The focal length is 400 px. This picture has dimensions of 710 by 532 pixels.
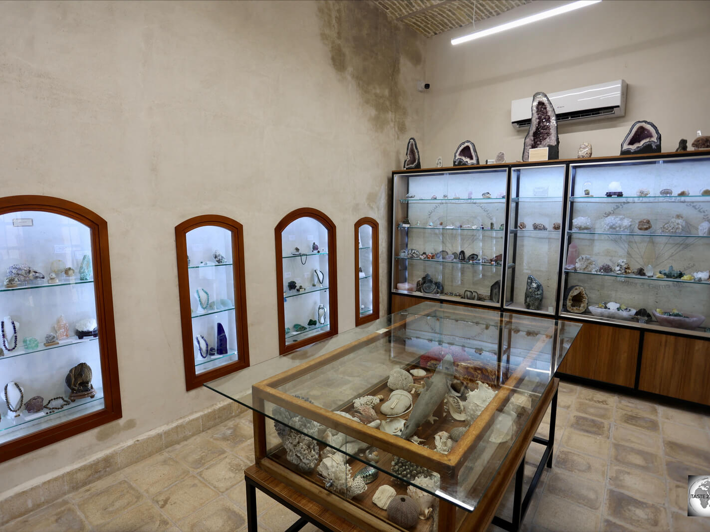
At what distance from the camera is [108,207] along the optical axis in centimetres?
269

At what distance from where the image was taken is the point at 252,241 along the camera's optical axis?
3668mm

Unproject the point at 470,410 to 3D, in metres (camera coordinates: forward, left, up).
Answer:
(1.74, -0.50, -0.63)

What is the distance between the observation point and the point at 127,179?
9.12ft

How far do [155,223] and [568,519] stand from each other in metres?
3.42

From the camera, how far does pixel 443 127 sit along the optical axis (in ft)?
19.2

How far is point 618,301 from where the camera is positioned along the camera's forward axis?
446 cm

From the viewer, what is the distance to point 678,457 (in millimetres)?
3119

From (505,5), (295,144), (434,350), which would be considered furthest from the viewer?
(505,5)

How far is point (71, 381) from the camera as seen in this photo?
2.65 m

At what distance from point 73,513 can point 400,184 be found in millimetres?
4793

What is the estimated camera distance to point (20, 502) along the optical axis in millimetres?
2368

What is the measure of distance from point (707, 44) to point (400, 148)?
3.31 m

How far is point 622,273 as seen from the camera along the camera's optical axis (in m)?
4.30

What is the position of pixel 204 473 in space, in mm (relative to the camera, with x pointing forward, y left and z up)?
(2825, 1095, -1508)

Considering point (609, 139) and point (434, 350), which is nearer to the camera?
point (434, 350)

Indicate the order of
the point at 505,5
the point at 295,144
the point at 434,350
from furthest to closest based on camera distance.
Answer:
1. the point at 505,5
2. the point at 295,144
3. the point at 434,350

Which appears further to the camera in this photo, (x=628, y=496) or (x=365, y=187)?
(x=365, y=187)

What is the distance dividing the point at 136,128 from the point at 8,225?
3.39 ft

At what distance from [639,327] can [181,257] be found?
4380 mm

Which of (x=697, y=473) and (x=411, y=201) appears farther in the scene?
(x=411, y=201)

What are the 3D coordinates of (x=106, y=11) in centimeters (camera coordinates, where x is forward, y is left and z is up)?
(259, 167, 171)

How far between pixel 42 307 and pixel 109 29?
6.31 ft
